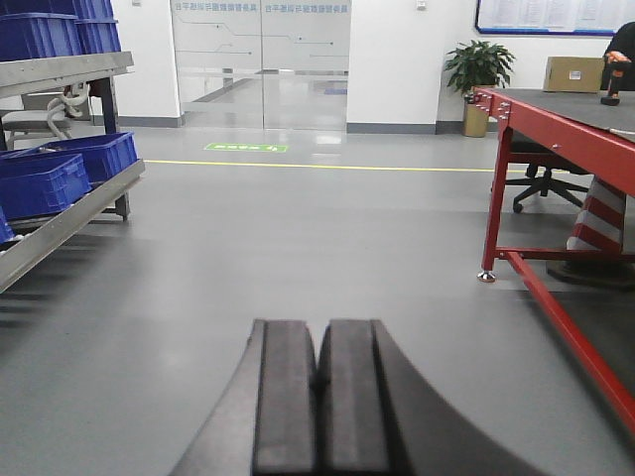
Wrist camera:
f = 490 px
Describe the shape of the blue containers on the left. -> The blue containers are box-shaped, with roughly rectangular sides.
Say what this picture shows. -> The picture shows a workshop-like room with a wide grey floor, blue bins on a metal rack at left, a red-framed table at right, a potted plant and white wall panels at the back, and dark gripper jaws in the foreground.
Range to the spot located at (572, 74) in metres? -> 2.21 metres
Is point (503, 160) nearer to the camera than the red-painted steel table located at (556, 111), or the other way round? -> the red-painted steel table located at (556, 111)
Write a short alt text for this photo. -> A gripper's dark jaws point across an open grey floor between a metal rack with blue bins and a red-framed table.
